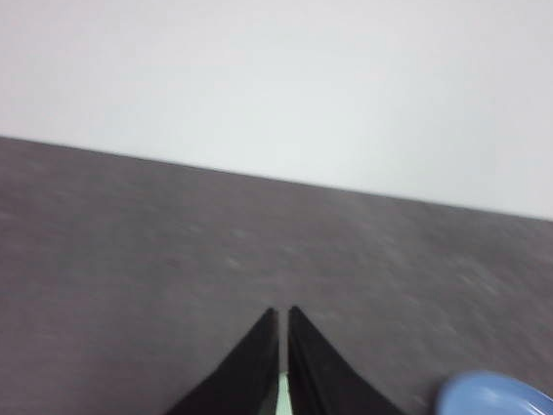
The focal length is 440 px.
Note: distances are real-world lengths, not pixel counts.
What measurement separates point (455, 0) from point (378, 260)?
0.441 m

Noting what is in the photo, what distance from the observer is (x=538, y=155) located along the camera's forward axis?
917 mm

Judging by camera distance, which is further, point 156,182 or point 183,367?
point 156,182

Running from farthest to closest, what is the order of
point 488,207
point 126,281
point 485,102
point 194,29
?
point 488,207
point 485,102
point 194,29
point 126,281

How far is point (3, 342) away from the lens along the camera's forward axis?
0.411 metres

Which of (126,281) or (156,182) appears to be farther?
(156,182)

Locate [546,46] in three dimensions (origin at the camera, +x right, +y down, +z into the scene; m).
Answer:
(0.484, -0.289, 0.795)

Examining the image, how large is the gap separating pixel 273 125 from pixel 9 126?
418 mm

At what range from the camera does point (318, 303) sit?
1.872ft

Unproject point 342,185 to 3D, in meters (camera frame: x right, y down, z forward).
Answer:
(0.131, -0.045, 0.876)

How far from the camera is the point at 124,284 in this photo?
20.15 inches

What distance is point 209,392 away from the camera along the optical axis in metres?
0.080

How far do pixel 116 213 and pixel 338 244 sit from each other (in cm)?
33.6

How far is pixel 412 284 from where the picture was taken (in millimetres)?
664

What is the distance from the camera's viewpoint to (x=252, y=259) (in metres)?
0.614

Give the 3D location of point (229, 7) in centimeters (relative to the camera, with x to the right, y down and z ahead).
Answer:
(-7.0, -29.9, 67.0)

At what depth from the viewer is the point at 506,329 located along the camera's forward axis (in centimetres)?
63.0

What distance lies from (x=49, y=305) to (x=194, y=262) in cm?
17.4

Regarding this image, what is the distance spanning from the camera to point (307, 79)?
75.0 cm

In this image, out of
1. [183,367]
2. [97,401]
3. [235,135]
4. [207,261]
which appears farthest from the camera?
[235,135]

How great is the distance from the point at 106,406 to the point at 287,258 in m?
0.317

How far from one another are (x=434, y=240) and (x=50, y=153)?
66.5 centimetres

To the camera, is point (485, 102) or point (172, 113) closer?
point (172, 113)
